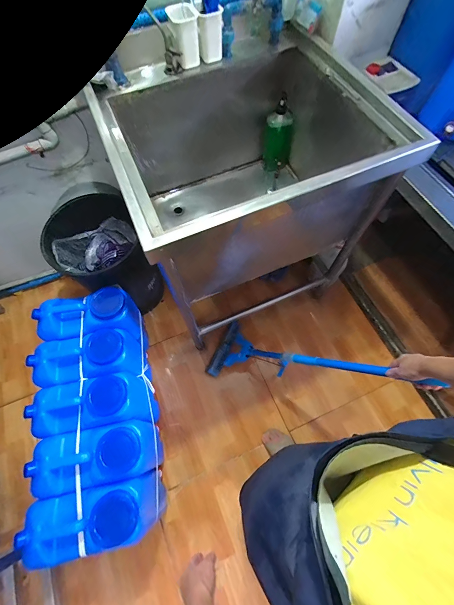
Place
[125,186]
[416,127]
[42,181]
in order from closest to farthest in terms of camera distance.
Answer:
[125,186] < [416,127] < [42,181]

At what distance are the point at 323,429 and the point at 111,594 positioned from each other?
3.302 feet

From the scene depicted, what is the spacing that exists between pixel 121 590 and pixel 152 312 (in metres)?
1.108

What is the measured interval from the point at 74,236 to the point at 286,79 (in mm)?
1014

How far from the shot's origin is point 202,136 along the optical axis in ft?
3.720

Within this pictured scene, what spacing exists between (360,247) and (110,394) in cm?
149.5

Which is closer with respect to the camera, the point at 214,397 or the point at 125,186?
the point at 125,186

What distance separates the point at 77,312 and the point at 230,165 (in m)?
0.870

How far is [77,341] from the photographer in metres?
1.024

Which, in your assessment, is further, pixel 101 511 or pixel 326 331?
pixel 326 331

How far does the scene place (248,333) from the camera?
4.645 feet

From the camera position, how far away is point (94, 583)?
1.023 metres

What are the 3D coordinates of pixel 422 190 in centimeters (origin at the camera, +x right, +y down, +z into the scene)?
(65.5, -37.4, 92.5)

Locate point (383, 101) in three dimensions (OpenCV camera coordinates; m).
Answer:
(0.403, -0.519, 0.715)

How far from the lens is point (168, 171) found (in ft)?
3.757

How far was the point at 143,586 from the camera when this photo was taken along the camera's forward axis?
1025 millimetres

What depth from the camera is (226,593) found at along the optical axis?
0.998 metres

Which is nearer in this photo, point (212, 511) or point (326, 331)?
point (212, 511)

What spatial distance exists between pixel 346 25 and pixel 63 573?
2.044m

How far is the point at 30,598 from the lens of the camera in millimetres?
1033

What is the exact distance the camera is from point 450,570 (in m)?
0.171

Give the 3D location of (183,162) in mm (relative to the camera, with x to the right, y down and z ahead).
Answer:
(-181, -583, 1155)

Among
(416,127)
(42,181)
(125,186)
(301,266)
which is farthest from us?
(301,266)
